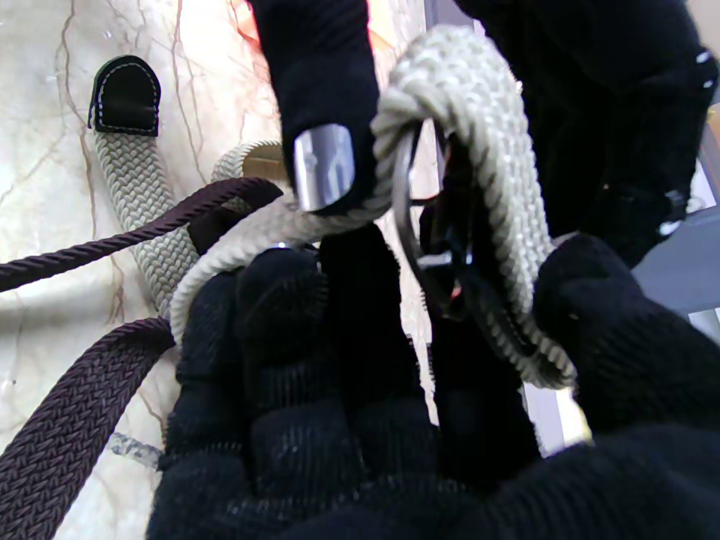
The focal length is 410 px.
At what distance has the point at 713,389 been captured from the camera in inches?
2.14

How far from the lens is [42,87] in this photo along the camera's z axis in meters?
0.205

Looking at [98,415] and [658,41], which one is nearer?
[658,41]

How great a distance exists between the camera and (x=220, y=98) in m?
0.296

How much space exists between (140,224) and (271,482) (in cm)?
18.8

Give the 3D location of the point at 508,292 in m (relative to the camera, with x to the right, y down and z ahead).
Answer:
(0.034, 0.005, 0.090)

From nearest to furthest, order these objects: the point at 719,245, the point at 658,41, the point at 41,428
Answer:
the point at 658,41, the point at 41,428, the point at 719,245

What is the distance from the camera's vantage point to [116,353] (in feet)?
0.636

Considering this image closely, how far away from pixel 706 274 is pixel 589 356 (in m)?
0.355

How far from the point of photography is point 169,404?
0.215m

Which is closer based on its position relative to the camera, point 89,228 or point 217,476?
point 217,476

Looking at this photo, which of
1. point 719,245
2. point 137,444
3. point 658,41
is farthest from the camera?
point 719,245

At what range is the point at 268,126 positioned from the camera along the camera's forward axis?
0.330 metres

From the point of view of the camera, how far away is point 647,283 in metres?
0.350

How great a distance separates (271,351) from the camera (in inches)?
3.12

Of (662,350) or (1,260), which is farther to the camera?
(1,260)

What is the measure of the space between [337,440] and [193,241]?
0.610ft

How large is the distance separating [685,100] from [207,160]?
255 mm

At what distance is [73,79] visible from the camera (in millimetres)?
218

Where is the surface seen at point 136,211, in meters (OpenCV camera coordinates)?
(-0.116, -0.030, 0.221)

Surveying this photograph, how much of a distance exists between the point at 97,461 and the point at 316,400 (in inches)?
6.21

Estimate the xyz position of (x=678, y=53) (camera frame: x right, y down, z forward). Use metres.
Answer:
(0.074, -0.050, 0.089)

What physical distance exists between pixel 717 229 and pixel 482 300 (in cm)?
35.8
